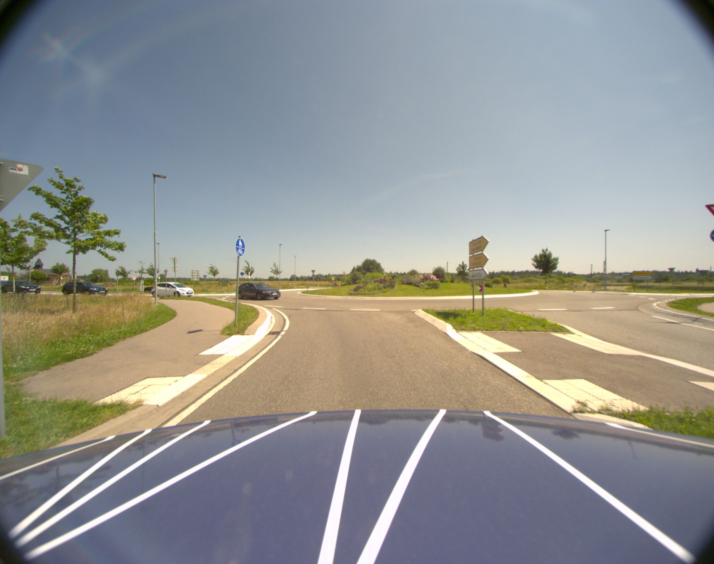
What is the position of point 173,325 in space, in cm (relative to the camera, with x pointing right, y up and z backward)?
(-710, -158, -963)

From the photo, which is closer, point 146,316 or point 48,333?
point 48,333

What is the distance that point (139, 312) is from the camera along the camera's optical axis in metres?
11.1

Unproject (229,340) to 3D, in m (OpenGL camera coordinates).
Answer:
(-3.62, -1.57, -7.05)

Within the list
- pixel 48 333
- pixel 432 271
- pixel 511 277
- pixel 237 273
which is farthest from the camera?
pixel 511 277

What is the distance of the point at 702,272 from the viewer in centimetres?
2979

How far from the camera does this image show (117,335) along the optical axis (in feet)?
24.8

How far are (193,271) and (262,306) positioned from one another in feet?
241

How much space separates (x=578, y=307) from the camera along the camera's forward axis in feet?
43.9

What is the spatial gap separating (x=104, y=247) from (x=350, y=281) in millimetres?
24370

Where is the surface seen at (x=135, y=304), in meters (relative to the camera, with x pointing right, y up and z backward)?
(-10.91, -0.95, -12.30)

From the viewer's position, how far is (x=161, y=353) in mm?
6006

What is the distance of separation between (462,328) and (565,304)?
37.2 feet

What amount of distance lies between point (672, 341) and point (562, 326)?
2.28 metres

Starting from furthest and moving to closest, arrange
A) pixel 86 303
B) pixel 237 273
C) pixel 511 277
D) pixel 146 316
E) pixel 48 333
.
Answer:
pixel 511 277 > pixel 237 273 > pixel 86 303 > pixel 146 316 > pixel 48 333

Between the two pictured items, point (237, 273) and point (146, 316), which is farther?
point (237, 273)

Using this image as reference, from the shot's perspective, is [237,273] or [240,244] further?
[237,273]

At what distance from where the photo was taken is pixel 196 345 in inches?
261

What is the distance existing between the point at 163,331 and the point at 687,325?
1756 centimetres

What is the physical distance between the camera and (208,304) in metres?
17.9

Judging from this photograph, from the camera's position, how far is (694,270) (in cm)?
3171

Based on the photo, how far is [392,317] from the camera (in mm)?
10377

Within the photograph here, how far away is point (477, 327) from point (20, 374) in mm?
9944
